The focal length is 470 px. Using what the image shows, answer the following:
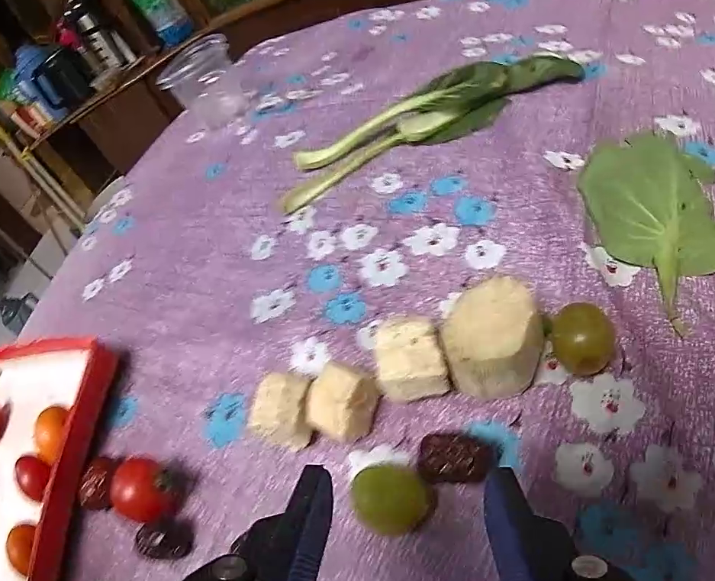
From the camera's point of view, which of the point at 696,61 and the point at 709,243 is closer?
the point at 709,243

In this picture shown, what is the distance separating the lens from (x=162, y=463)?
0.688ft

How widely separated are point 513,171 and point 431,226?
55 millimetres

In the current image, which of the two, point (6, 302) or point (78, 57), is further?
point (6, 302)

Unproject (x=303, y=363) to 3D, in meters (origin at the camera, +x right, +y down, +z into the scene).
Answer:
(-0.025, 0.033, 0.211)

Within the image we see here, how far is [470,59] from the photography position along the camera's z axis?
350mm

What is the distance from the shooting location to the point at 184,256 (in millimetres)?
319

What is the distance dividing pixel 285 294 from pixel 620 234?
16.6 cm

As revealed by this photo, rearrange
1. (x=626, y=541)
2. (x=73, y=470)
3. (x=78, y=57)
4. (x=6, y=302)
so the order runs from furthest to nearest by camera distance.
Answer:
(x=6, y=302) > (x=78, y=57) > (x=73, y=470) > (x=626, y=541)

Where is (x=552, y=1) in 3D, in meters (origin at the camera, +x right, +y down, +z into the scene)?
(0.184, -0.302, 0.382)

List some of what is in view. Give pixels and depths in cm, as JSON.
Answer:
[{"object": "wrinkled dark date", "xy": [454, 457], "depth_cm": 14.3}, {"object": "small green tomato", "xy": [391, 498], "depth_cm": 13.7}]

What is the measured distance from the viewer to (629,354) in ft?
0.49

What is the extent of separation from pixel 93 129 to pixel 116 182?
18.37 inches

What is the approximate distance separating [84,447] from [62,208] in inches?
84.71

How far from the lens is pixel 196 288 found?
28.6 centimetres

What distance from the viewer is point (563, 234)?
0.19 m

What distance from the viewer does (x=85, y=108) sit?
53.38 inches

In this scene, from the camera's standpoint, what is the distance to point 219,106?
0.44m
